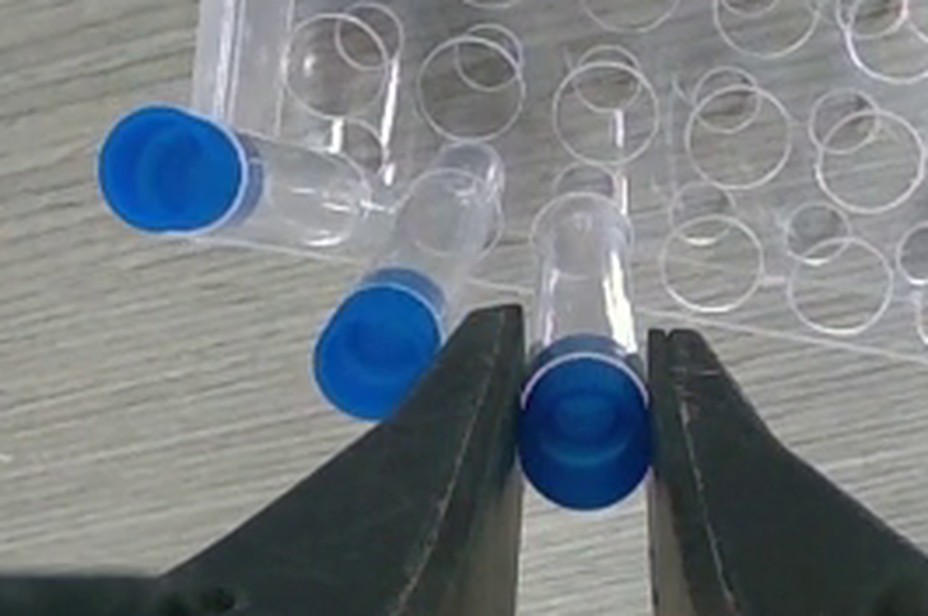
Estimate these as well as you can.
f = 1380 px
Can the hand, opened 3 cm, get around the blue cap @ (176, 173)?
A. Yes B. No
A
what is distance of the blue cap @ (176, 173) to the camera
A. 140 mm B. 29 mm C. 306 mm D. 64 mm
A
